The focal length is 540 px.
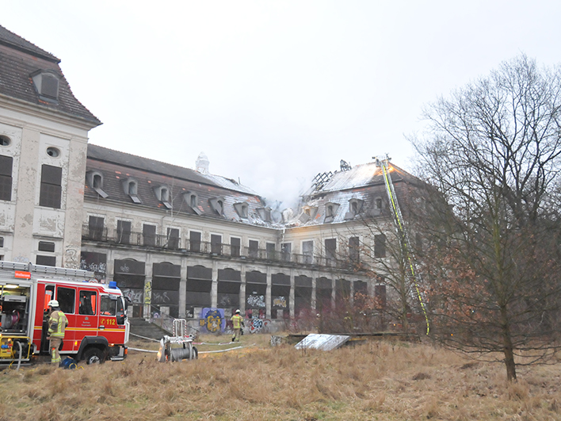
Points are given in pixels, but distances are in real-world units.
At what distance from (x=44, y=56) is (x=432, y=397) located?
26.7 metres

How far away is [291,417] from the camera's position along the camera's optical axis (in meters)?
9.57

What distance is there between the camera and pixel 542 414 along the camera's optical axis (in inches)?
377

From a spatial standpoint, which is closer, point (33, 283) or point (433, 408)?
point (433, 408)

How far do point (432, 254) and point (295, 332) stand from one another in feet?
41.6

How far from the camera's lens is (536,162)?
2845cm

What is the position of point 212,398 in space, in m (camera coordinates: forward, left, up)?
(10.63, 1.34, -3.72)

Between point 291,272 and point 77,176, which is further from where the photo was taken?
point 291,272

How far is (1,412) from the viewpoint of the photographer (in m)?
9.20

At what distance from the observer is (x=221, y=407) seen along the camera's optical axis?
10020 millimetres

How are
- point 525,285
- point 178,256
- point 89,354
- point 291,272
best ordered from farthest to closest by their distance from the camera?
point 291,272 → point 178,256 → point 89,354 → point 525,285

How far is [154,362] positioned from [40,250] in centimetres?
1410

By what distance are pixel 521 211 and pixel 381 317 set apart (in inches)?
447

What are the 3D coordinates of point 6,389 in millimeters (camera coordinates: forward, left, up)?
(11677, 5971, -3907)

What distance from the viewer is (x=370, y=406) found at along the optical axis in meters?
10.5

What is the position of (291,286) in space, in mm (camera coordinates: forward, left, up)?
(47846, -955, -6791)

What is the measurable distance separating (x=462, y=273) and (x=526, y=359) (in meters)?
3.48

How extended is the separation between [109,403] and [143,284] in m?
28.4

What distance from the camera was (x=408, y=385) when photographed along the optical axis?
12.8 m

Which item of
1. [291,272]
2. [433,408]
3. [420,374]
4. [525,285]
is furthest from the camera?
[291,272]

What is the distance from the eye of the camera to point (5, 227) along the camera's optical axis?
25446 millimetres

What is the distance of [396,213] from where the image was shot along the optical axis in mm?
29316

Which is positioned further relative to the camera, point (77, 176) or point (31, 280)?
point (77, 176)
